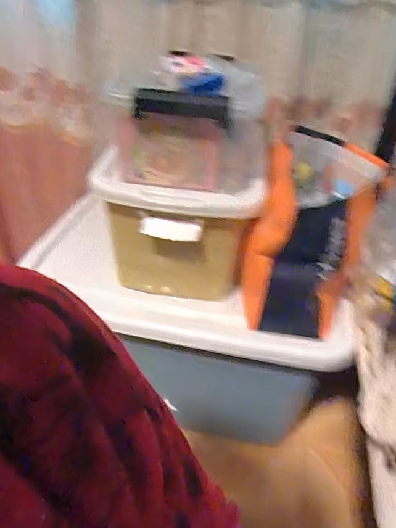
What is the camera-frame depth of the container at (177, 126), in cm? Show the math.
Opposite edges: (90, 168), (265, 168)
Physical span parallel to the image plane ≈ 25.2 cm
Apparent span = 265 − 90 = 175 px
Focal length ≈ 390 px
Depth = focal length × physical span / apparent span = 390 × 25.2 / 175 = 56.2 cm
